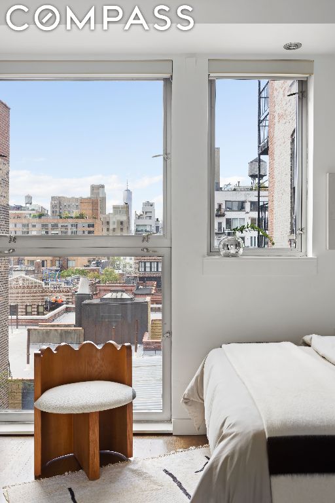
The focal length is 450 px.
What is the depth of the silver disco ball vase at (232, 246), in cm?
296.3
